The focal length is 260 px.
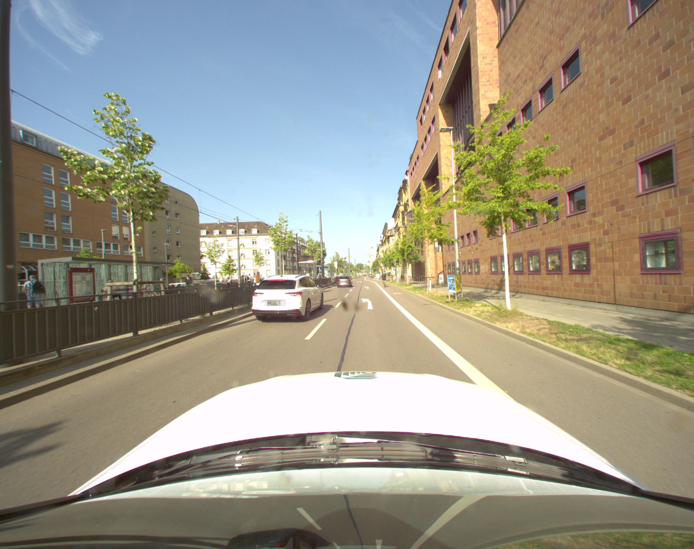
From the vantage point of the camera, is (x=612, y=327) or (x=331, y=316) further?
(x=331, y=316)

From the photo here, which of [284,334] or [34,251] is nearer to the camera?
[284,334]

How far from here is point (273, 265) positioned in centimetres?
7941

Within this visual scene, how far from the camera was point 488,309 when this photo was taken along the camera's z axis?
31.0ft

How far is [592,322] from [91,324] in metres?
10.9

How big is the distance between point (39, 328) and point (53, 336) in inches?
9.4

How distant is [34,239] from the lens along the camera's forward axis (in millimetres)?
29336

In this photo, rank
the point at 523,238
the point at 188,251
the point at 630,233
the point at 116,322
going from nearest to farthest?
the point at 116,322, the point at 630,233, the point at 523,238, the point at 188,251

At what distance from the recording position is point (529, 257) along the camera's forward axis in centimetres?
1156

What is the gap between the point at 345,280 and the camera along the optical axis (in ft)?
101

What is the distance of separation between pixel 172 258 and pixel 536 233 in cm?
5590

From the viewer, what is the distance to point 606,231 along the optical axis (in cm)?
777

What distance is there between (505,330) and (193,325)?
27.8 feet

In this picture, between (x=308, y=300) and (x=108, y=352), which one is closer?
(x=108, y=352)

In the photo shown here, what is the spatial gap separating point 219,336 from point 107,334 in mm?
2201

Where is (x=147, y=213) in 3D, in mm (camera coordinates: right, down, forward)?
(-5466, -1565, 6933)

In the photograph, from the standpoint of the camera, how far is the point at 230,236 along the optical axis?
7809cm

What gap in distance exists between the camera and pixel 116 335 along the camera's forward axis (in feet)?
17.4

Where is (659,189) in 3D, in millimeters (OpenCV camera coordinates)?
(7476, -1997, 6303)

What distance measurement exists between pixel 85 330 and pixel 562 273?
13.6 metres

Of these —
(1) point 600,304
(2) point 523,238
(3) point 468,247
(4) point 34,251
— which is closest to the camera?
(1) point 600,304

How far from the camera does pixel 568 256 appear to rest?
30.6ft

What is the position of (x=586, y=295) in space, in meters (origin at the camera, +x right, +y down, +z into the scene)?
(7.74, 0.74, 8.57)
